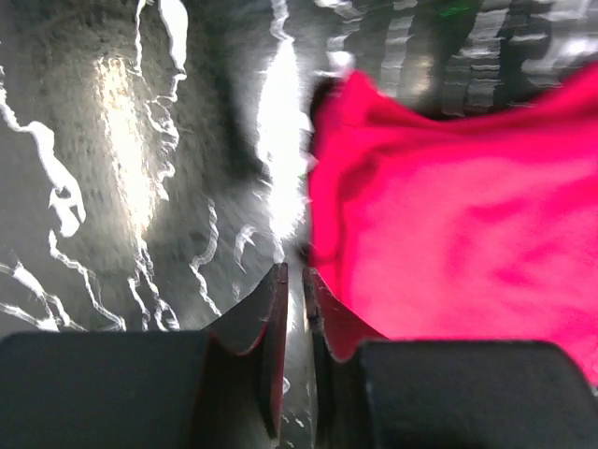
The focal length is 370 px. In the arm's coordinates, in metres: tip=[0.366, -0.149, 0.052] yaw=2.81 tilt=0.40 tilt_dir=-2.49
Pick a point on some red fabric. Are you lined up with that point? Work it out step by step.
Red fabric: at (455, 229)
Going straight down, the gripper lands at: (274, 217)
Offset right in the picture ~ 0.089 m
Offset up in the picture ~ -0.002 m
Picture right, in the arm's axes = (cos(yaw), sin(yaw)) = (cos(2.81), sin(2.81)) = (-0.946, 0.326)
Picture up, in the arm's axes = (-sin(yaw), cos(yaw)) = (-0.326, -0.946)
Move = offset right * picture right + offset up * picture up = 0.089 * (-0.946, 0.326) + (-0.002) * (-0.326, -0.946) = (-0.084, 0.031) m
Goal = tip + move = (0.366, -0.149) + (-0.084, 0.031) = (0.282, -0.118) m
Length of the move = sqrt((-0.084)**2 + 0.031**2) = 0.090 m
Lined up (within 0.02 m)? 0.090 >= 0.02, so no
